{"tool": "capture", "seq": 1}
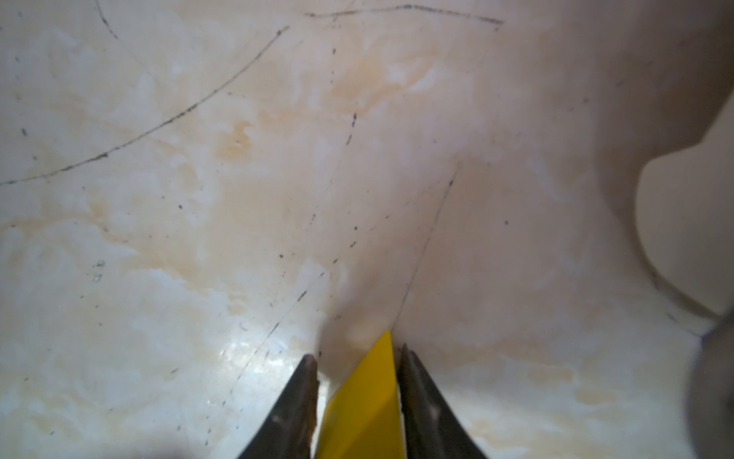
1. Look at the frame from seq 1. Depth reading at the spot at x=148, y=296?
102 millimeters
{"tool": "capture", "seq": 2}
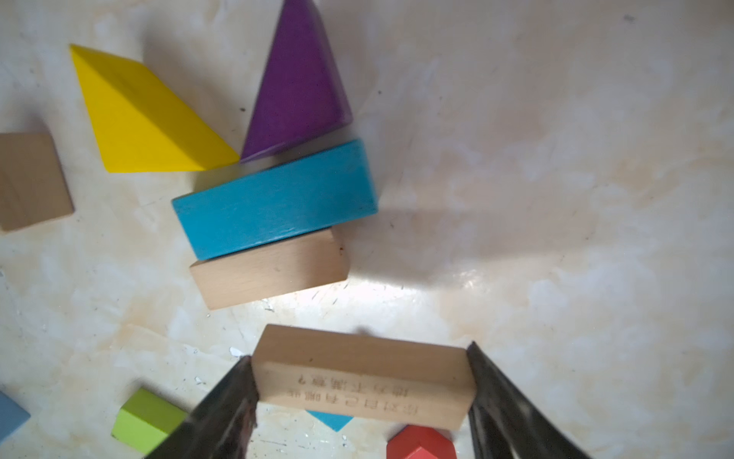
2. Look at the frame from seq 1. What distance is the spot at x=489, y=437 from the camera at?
100 millimeters
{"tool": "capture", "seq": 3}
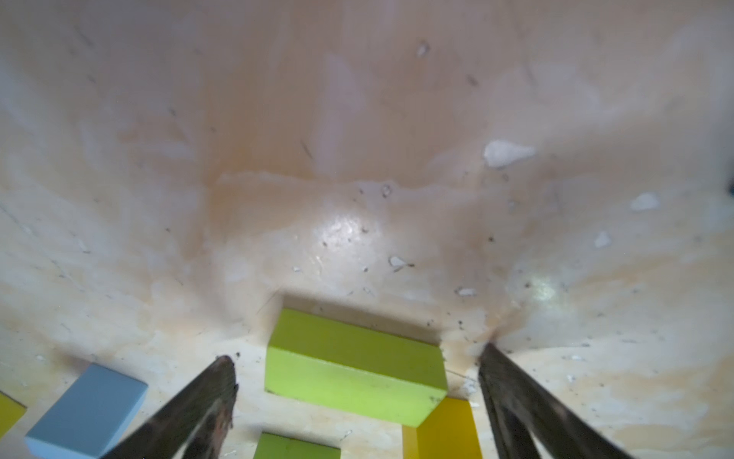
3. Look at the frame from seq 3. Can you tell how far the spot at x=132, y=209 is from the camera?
78 millimeters
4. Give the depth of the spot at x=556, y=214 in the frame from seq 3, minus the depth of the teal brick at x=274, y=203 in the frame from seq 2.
-47 millimeters
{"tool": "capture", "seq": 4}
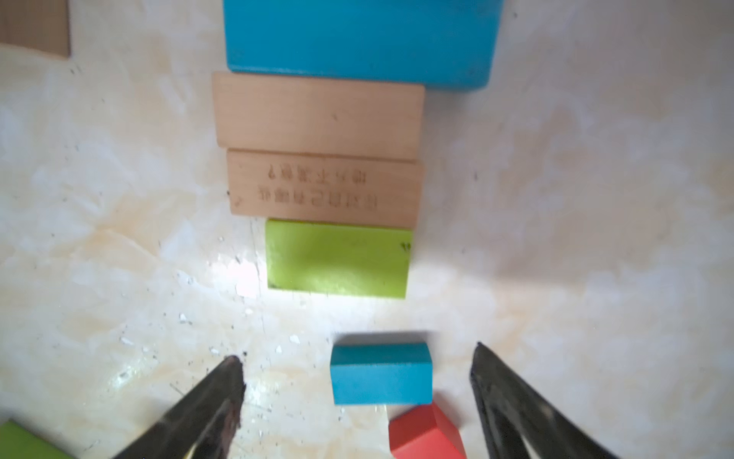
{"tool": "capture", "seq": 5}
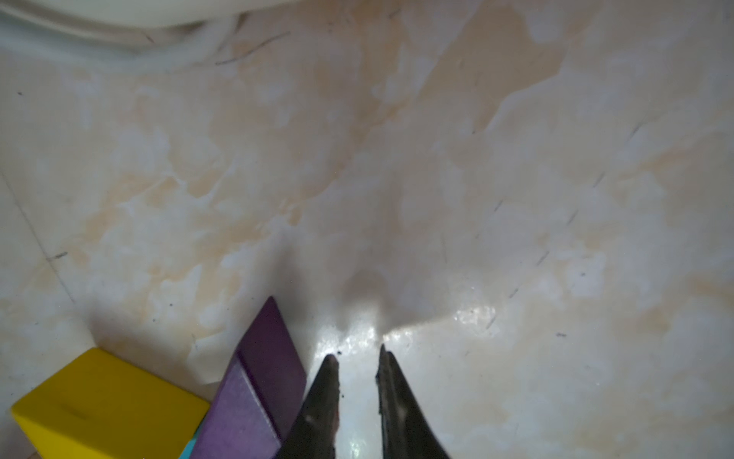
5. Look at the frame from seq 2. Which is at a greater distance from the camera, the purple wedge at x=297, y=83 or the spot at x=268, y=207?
the spot at x=268, y=207
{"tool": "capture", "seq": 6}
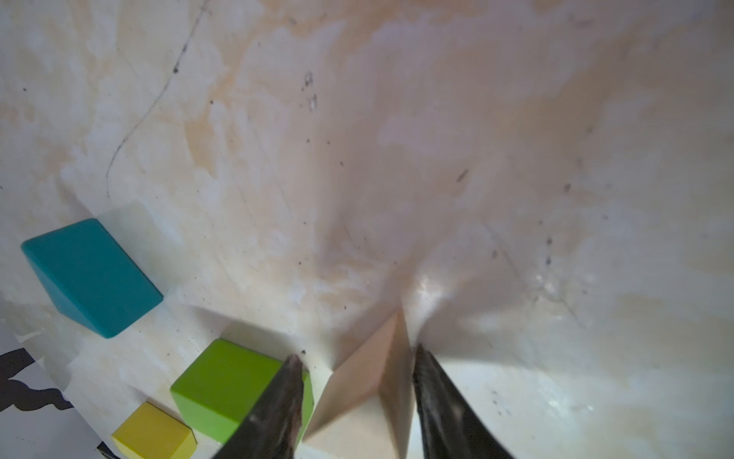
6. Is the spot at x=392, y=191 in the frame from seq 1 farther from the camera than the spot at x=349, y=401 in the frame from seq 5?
no
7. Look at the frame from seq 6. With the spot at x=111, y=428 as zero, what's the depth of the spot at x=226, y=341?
-205 millimeters
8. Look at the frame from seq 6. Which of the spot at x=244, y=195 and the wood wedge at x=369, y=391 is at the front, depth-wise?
the wood wedge at x=369, y=391
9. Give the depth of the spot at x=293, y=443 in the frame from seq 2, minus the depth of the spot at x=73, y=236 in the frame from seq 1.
75 millimeters
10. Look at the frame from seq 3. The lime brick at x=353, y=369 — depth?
82 millimeters
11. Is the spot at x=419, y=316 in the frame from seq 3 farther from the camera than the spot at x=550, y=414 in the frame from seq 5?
no
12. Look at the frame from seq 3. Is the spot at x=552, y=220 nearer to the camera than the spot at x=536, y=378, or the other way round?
the spot at x=552, y=220
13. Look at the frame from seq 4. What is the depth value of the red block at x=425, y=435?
136 millimeters
